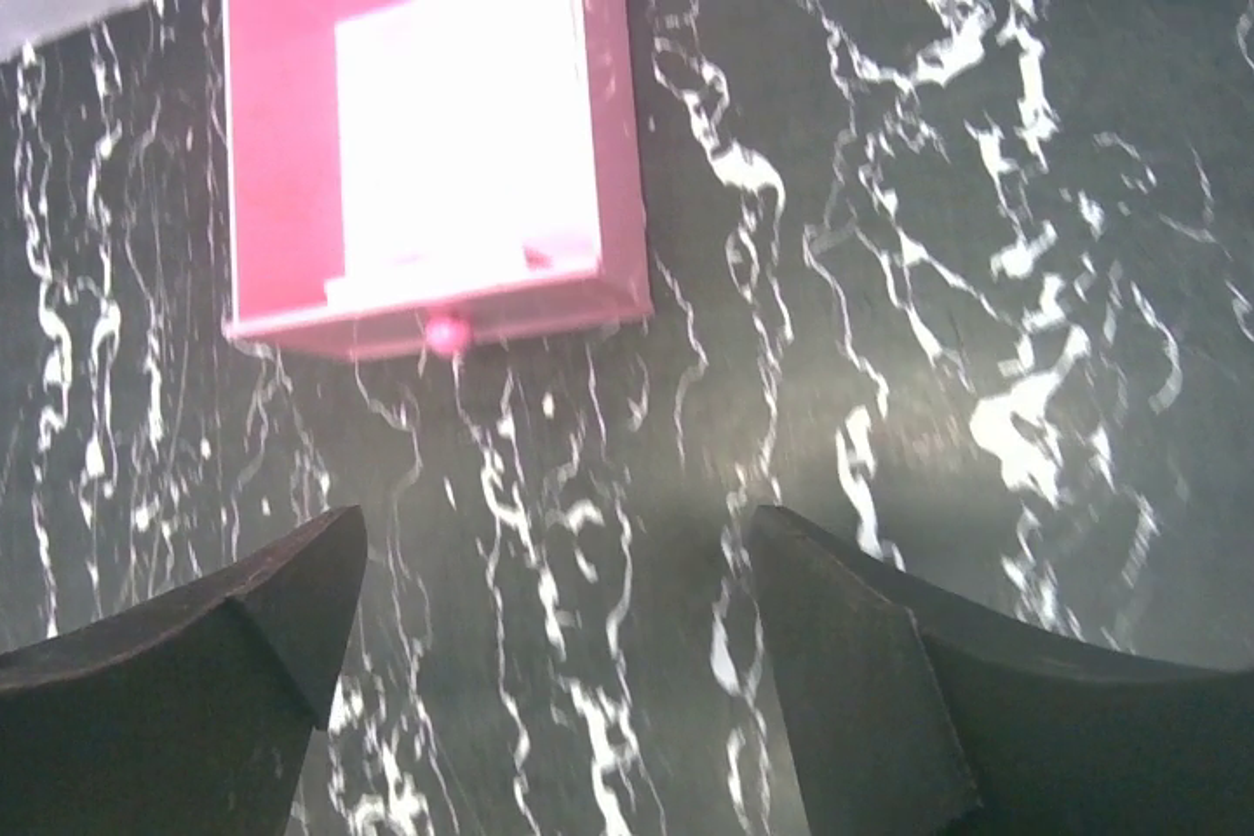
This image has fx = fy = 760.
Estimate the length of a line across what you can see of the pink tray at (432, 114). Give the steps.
Physical span ≈ 15.9 cm
Edges: (230, 179), (638, 179)
Span in the image = 638 - 230 = 408 px
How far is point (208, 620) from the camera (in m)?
0.088
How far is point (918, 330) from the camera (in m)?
0.271
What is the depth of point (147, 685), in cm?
7.1
